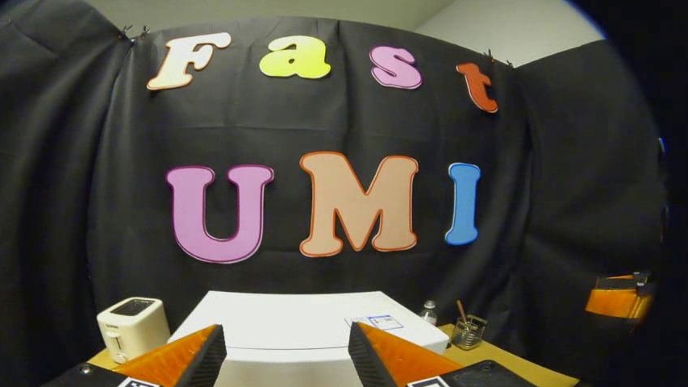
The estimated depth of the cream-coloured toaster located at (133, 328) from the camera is 34.3 centimetres.
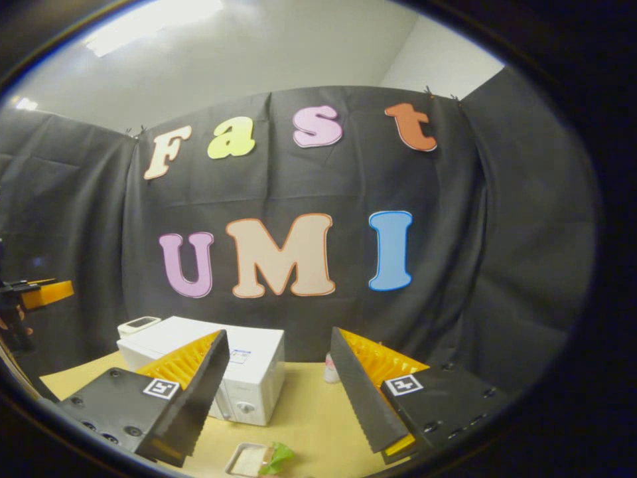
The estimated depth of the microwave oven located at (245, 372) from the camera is 34.2 centimetres.
